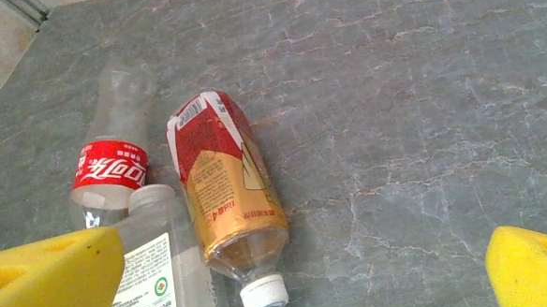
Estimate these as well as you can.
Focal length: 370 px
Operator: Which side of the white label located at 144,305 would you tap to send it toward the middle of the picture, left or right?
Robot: left
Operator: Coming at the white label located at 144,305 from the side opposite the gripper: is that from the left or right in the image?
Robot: left
